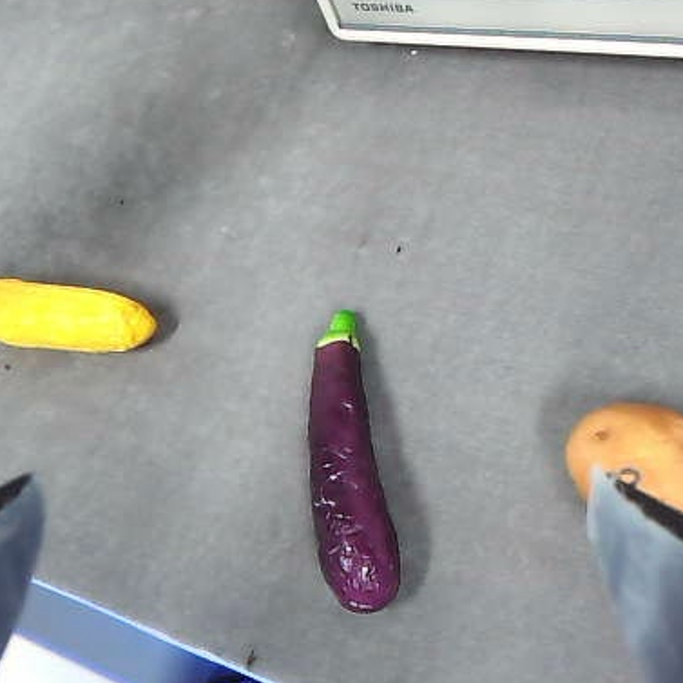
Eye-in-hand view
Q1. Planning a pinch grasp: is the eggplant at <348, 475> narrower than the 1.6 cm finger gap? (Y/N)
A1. N

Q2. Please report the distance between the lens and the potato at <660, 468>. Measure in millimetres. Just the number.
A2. 352

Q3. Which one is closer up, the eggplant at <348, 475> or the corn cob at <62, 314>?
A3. eggplant

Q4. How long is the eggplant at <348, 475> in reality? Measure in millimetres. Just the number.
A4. 152

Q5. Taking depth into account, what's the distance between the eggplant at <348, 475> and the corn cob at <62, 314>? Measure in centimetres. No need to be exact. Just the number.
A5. 22

